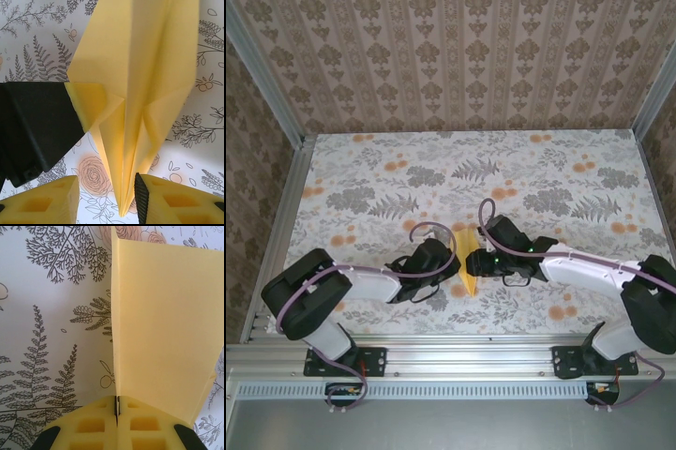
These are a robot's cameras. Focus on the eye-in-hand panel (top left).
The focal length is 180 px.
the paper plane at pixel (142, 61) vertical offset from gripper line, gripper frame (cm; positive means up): +5.1
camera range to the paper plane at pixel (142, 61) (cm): 12.5
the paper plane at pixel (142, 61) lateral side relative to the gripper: right
